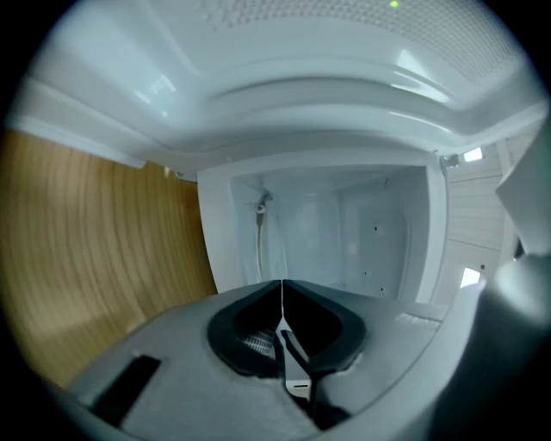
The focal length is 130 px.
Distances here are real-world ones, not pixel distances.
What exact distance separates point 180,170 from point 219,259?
0.257ft

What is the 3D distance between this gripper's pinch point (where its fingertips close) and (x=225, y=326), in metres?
0.07

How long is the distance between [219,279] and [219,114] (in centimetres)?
11.8

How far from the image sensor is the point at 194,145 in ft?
0.20

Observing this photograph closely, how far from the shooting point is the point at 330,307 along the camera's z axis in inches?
2.41

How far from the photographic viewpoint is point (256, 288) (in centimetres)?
9.0

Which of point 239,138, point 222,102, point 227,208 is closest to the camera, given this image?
point 222,102

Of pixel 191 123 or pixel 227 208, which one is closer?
pixel 191 123

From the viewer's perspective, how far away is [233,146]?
0.07 metres

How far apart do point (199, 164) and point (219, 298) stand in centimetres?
9.4

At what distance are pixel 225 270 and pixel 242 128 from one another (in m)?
0.10

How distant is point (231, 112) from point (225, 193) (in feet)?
0.20

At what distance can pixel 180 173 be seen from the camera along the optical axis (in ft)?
0.29

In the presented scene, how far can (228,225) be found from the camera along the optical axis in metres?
0.10

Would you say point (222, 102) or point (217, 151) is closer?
point (222, 102)

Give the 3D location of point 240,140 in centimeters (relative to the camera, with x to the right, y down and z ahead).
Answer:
(-2.1, -4.5, 6.7)

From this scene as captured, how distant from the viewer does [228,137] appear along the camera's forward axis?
0.201ft

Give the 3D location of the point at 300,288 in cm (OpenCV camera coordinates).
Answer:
(1.6, 5.0, 8.5)

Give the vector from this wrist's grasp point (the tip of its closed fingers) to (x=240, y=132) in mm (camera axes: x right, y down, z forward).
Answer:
(-27, -99, -51)

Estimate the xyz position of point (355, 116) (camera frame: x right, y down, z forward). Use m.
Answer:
(0.041, -0.054, 0.052)

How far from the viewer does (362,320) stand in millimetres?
47

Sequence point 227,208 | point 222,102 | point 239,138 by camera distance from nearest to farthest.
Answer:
point 222,102, point 239,138, point 227,208

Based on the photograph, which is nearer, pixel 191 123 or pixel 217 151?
pixel 191 123

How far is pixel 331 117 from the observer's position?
0.176ft
